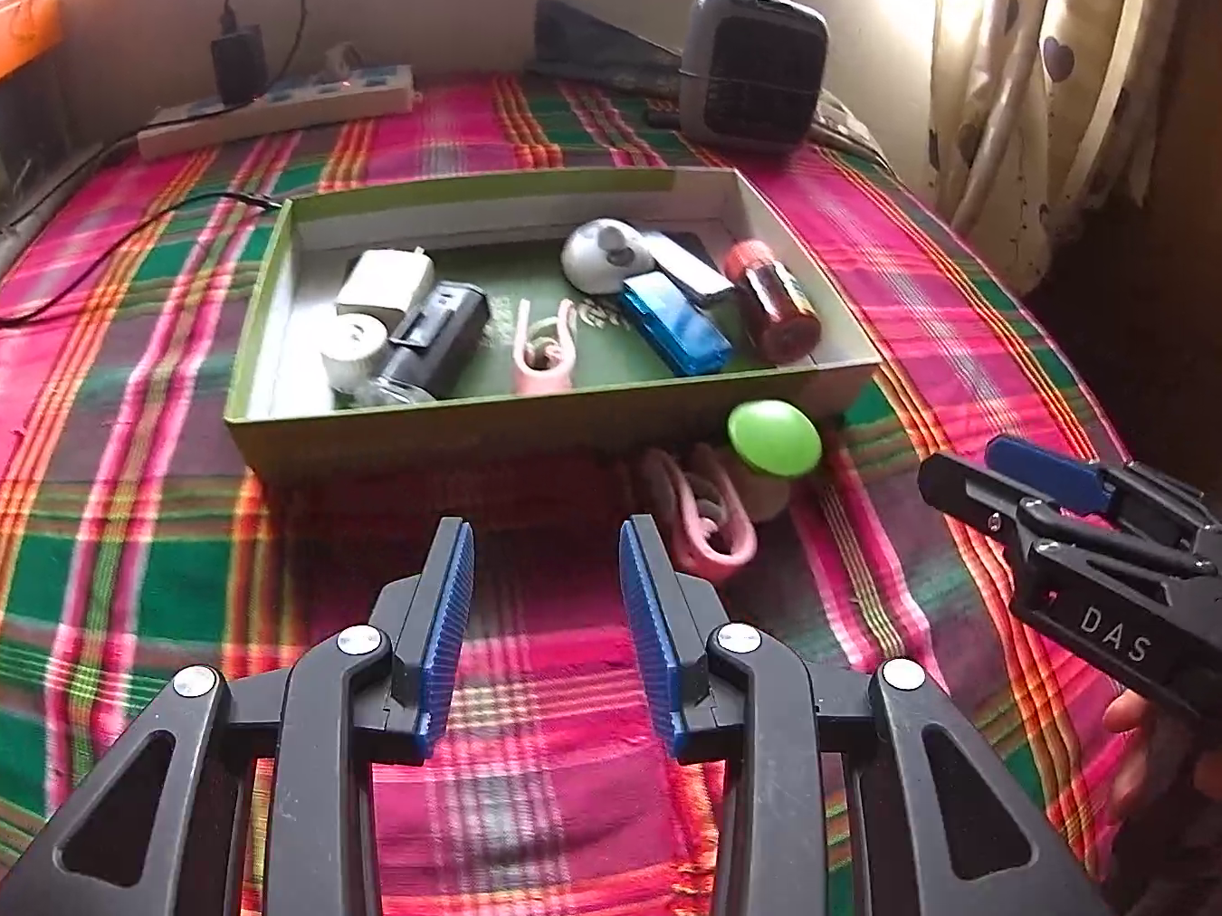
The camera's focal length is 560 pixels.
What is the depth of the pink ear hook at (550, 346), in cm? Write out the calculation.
True size ≈ 2.3 cm
Edges: (513, 346), (575, 346)
Size in pixels = 575 - 513 = 62 px
Distance from the camera = focal length × true size / size in pixels = 560 × 2.3 / 62 = 20.8 cm
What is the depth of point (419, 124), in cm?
39.9
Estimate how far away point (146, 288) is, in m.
0.252
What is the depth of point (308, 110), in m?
0.391
